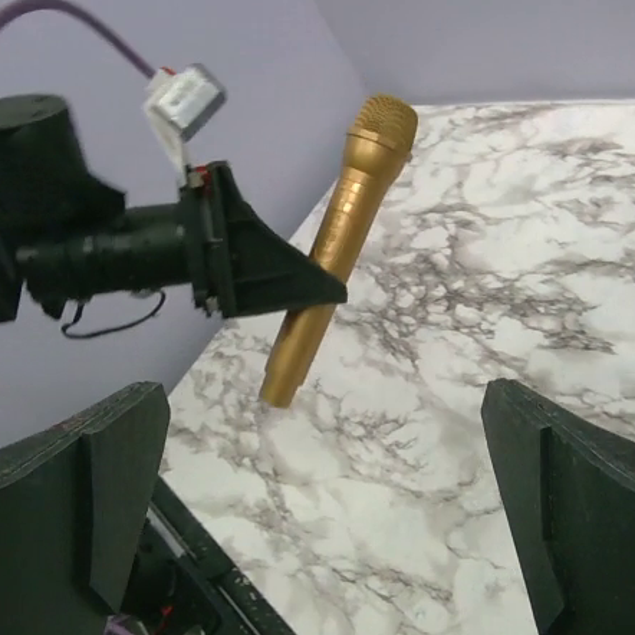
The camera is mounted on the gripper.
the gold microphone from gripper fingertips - 10.0 inches
